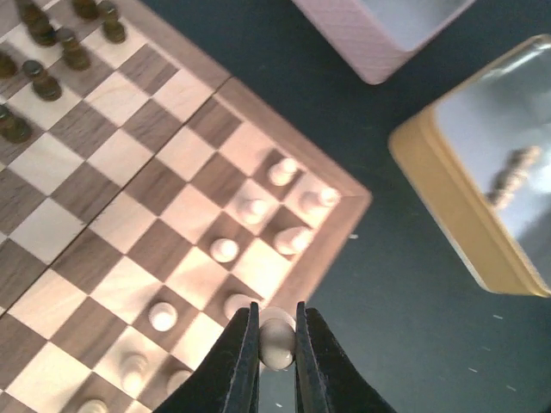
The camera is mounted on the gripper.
Q1. does the surface at <102, 80> sit further than 90 millimeters away from the lens
True or false?
A1. true

Q2. How far does the surface at <474, 45> lie from the point of view of this shot? Answer in millimetres.
A2. ~368 millimeters

Q3. Distance of the surface at <151, 262> from the lens? Answer in millimetres.
A3. ~213 millimeters

Q4. Is the surface at <258, 197> nearer than 100 millimeters to the camera or not? True or false?
A4. false

Q5. i need the depth for the surface at <227, 204>
Answer in millimetres.
A5. ~233 millimeters

Q6. Would you say the surface at <362, 98> lies more than 600 millimeters from where the camera is? True or false?
A6. false

Q7. camera to the surface at <349, 289> distance pls
Answer in millimetres.
A7. ~273 millimeters

Q8. Estimate how far the surface at <362, 98> lies from the surface at <474, 45> in the physical scene. Answer in millimetres.
A8. ~168 millimeters

